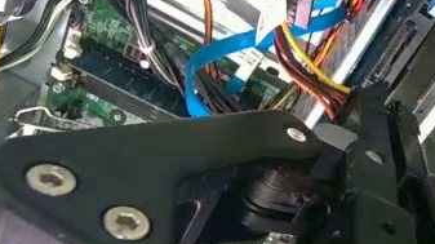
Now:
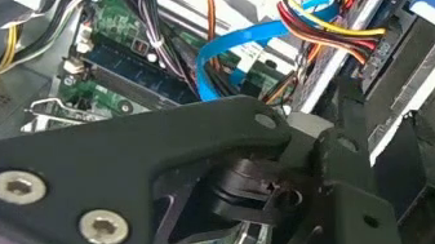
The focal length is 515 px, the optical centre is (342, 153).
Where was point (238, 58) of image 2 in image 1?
[236, 65]
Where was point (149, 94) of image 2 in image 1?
[141, 104]
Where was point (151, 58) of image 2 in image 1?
[144, 65]
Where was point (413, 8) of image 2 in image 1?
[432, 11]
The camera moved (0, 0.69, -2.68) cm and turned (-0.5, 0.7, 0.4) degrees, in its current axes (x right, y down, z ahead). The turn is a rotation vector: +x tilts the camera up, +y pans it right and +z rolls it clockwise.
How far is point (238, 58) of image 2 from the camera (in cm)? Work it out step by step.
Match in image 1: (236, 65)
Lens distortion: small
Corrected for the turn = (236, 65) rotated by (0.5, -0.7, -0.4) degrees = (229, 61)
Shift in x = 229 - 238 = -9 px, too small to triangulate
Depth by eye: about 32.8 cm
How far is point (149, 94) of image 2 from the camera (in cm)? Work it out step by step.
Match in image 1: (141, 104)
Lens distortion: small
Corrected for the turn = (141, 104) rotated by (0.5, -0.7, -0.4) degrees = (133, 101)
Shift in x = 133 - 149 = -16 px
Pixels from centre = 133 - 342 = -209 px
Depth = (focal length * move right - pixels from centre * move ahead) / shift = (515 * 0 - (-209) * (-2.68)) / (-16) = (0 - 560.12) / (-16) = -560.12 / (-16) = 35.0 cm
